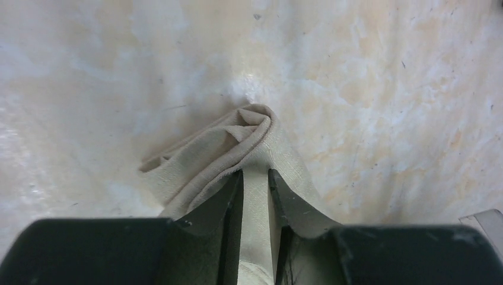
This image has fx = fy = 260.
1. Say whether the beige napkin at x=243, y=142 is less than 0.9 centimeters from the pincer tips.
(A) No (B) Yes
(A) No
